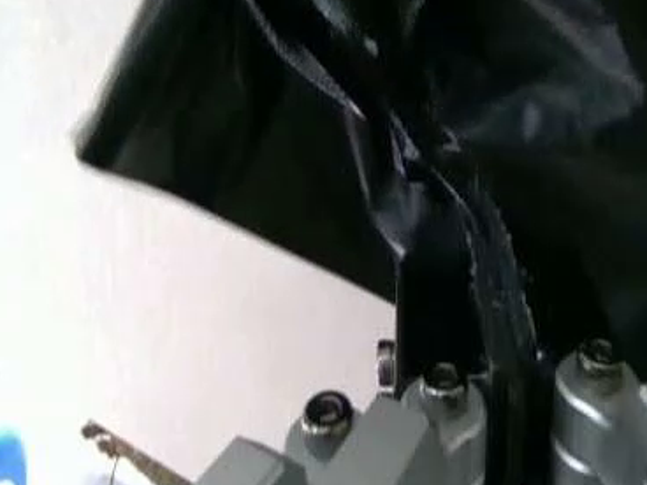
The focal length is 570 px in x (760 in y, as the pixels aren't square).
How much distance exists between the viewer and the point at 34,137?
1.338ft

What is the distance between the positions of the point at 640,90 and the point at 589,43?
0.021 metres

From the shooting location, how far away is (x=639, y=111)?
173 mm

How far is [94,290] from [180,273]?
0.335ft

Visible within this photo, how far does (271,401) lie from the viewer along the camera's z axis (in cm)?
48.7

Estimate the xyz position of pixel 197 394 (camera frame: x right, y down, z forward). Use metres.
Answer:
(-0.109, 0.101, 0.531)

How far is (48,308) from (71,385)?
10.4cm

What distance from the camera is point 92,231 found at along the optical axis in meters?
0.446

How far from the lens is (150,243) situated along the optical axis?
1.397 feet

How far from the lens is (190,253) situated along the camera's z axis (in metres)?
0.414

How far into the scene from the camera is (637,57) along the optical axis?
6.61 inches

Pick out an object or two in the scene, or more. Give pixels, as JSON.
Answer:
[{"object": "garbage bag", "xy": [378, 148]}]

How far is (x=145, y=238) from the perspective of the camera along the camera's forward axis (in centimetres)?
42.5

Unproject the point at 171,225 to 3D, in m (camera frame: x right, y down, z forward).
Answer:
(-0.101, -0.009, 0.405)

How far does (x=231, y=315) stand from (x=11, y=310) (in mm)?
252
